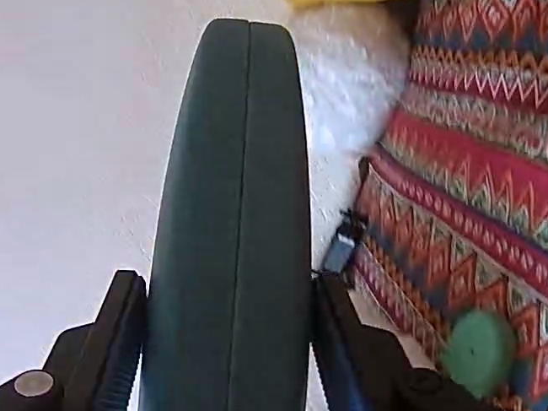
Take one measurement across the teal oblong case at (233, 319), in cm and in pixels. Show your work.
Actual size ≈ 3.2 cm
Endpoints: (147, 313), (310, 325)
Size in the image = sqrt((310 - 147)^2 + (325 - 313)^2) = 163 px
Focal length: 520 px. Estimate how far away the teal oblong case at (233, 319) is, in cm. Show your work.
Distance from the camera = focal length * actual size / size in the image = 520 * 3.2 / 163 = 10.2 cm
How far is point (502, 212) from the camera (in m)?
0.298
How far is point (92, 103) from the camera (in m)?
0.635
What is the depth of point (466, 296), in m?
0.313
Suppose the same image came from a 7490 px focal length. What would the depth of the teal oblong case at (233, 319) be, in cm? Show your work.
Distance from the camera = focal length * actual size / size in the image = 7490 * 3.2 / 163 = 147.0 cm
